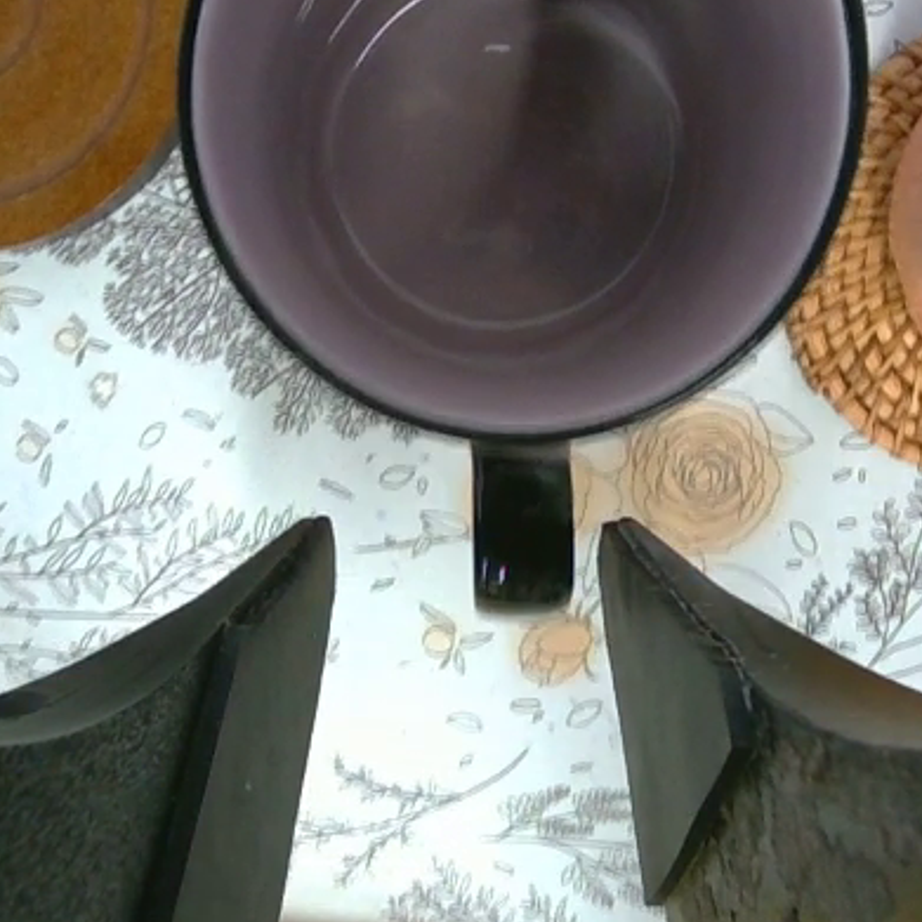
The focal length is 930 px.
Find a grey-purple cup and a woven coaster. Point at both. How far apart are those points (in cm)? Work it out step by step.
Grey-purple cup: at (522, 107), depth ≈ 19.6 cm
Woven coaster: at (864, 354), depth ≈ 21.4 cm
Offset in the image plane ≈ 9.5 cm
Depth offset = 21.4 - 19.6 = 1.8 cm
Total distance = √(offset in the image plane² + depth offset²) = √(9.5² + 1.8²) = 9.7 cm
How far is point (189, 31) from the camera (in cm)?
11.4
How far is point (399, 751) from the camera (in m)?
0.239
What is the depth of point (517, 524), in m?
0.140
